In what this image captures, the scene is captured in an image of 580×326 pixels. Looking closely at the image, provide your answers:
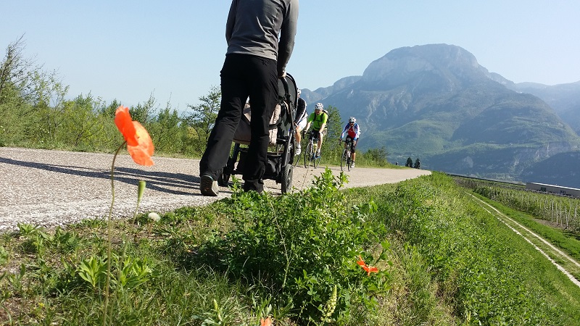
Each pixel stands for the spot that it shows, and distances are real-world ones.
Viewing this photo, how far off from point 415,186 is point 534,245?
32208mm

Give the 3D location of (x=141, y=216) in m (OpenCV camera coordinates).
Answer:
(-1.17, 0.42, 3.30)

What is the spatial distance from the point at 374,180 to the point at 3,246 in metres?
12.3

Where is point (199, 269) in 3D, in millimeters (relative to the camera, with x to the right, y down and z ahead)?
(-510, 601, 2377)

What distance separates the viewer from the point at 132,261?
6.59 feet

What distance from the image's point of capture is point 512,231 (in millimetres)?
30469

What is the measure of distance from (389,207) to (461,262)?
138 cm

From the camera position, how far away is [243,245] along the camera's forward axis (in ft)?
8.55

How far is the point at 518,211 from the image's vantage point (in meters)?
64.9

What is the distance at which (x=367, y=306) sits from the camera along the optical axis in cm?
251

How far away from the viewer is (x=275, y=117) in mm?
5297

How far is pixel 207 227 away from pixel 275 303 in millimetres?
1267

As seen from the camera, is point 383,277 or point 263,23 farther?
point 263,23

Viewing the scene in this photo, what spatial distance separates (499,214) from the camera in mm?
48750

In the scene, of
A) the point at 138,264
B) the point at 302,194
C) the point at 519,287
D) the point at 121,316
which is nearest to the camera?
the point at 121,316

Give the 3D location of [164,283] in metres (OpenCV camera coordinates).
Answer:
(-0.61, 0.59, 2.06)

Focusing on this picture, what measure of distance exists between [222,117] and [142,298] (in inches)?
105

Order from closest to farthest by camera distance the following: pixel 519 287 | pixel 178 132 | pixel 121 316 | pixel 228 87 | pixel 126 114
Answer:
pixel 126 114, pixel 121 316, pixel 228 87, pixel 519 287, pixel 178 132

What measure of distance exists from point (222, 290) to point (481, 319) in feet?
16.6

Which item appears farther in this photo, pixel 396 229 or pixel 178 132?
pixel 178 132

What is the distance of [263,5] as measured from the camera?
14.1ft

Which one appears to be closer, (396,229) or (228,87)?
(228,87)

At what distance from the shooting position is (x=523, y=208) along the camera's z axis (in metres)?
66.3
